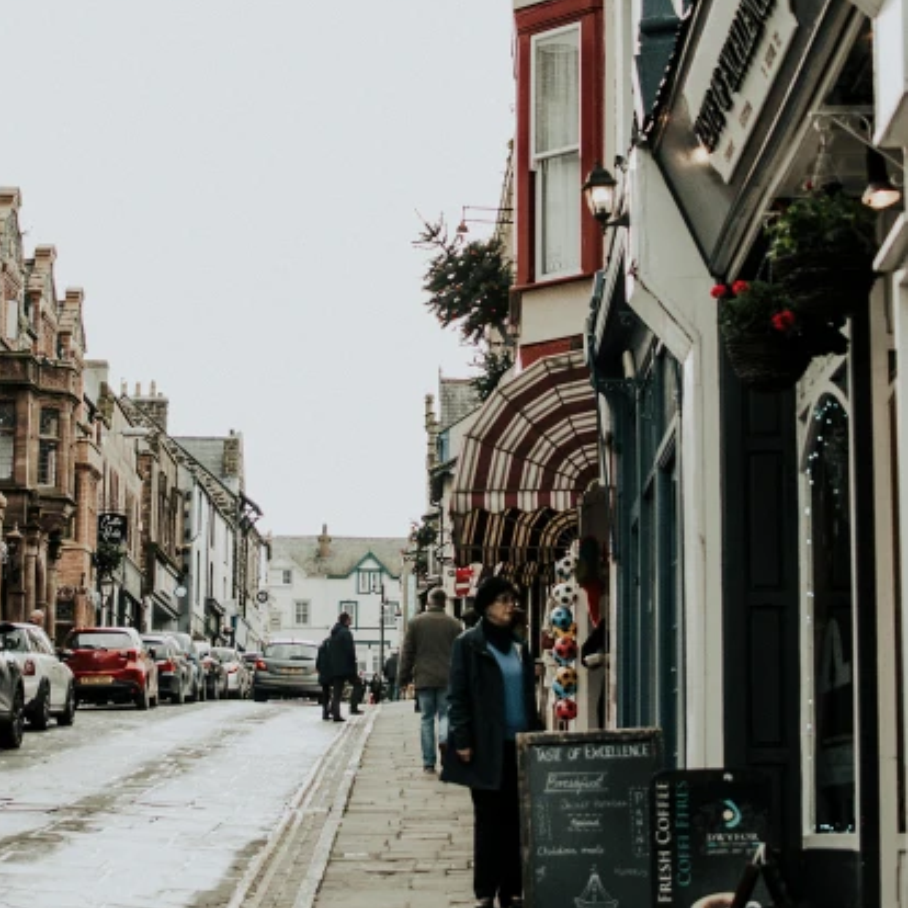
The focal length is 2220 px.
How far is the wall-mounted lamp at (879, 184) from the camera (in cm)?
719.1
